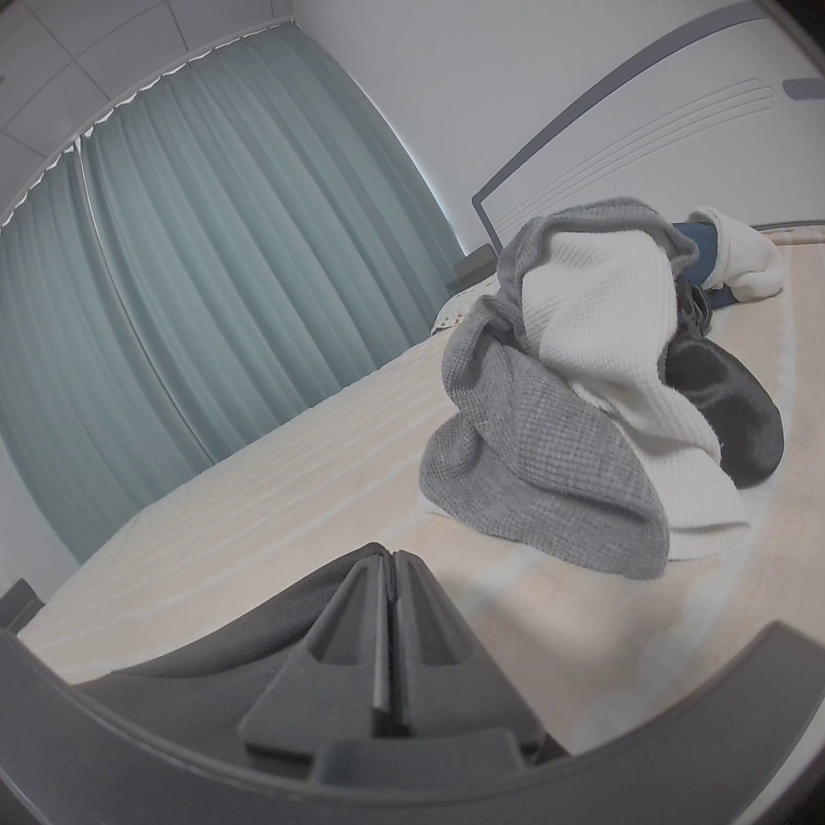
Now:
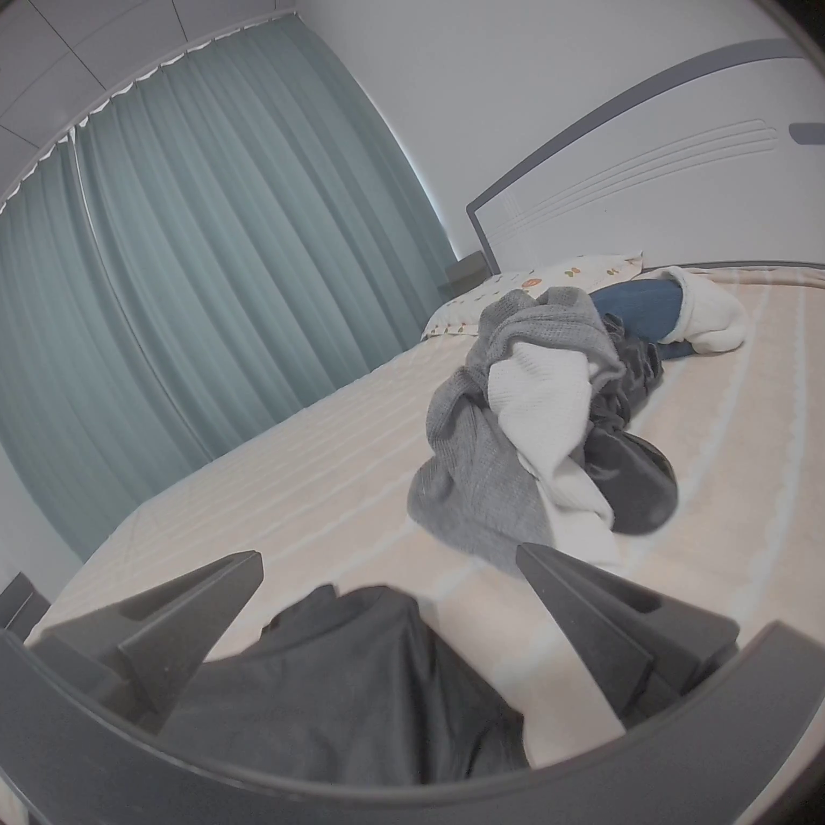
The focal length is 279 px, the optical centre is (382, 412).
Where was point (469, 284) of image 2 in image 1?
[479, 277]
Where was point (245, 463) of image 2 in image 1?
[244, 463]
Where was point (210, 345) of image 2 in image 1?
[213, 347]
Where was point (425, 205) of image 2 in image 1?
[429, 202]
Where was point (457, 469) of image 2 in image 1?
[488, 422]
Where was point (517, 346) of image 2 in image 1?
[556, 238]
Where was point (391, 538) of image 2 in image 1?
[399, 527]
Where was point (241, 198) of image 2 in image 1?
[244, 199]
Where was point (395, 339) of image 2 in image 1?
[403, 337]
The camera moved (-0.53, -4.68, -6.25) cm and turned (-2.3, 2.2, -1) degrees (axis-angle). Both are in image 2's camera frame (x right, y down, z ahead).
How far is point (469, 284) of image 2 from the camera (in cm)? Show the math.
Same point in image 1: (479, 277)
Lens distortion: too large to triangulate
Depth by eye ≈ 131.0 cm
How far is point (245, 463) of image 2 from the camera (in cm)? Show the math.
Same point in image 1: (244, 463)
Lens distortion: too large to triangulate
Depth by eye ≈ 76.9 cm
